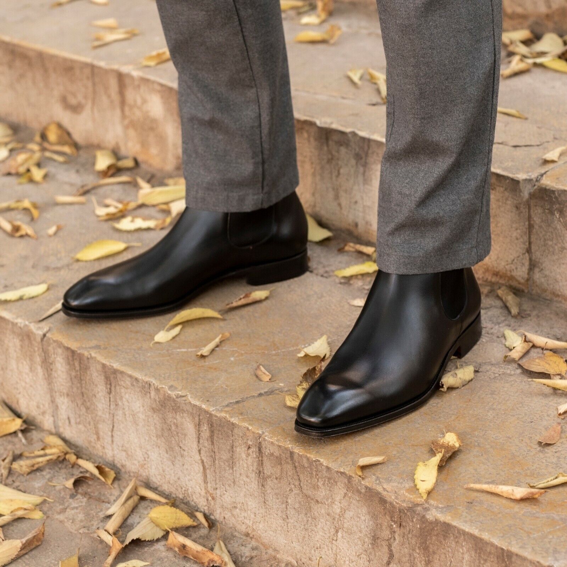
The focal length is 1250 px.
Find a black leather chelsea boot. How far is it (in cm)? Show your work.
Location: (197, 260)
Edge pixels: (63, 307), (306, 225)
Apparent span = √((306 - 63)² + (307 - 225)²) = 256 px
Physical span ≈ 28.3 cm
Distance = focal length · physical span / apparent span = 1250 · 28.3 / 256 = 138.2 cm
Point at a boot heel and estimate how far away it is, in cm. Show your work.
Location: (278, 270)
Edge pixels: (246, 280), (307, 262)
Apparent span = √((307 - 246)² + (280 - 262)²) = 64 px
Physical span ≈ 7.3 cm
Distance = focal length · physical span / apparent span = 1250 · 7.3 / 64 = 142.6 cm
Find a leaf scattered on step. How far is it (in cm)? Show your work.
Location: (507, 491)
Edge pixels: (465, 486), (543, 493)
Apparent span = √((543 - 465)² + (493 - 486)²) = 78 px
Physical span ≈ 6.9 cm
Distance = focal length · physical span / apparent span = 1250 · 6.9 / 78 = 110.6 cm
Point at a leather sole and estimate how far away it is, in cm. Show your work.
Location: (249, 274)
Edge pixels: (67, 314), (307, 263)
Apparent span = √((307 - 67)² + (314 - 263)²) = 245 px
Physical span ≈ 28.1 cm
Distance = focal length · physical span / apparent span = 1250 · 28.1 / 245 = 143.4 cm
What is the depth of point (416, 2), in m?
1.088
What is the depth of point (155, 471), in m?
1.337
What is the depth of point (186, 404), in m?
1.256
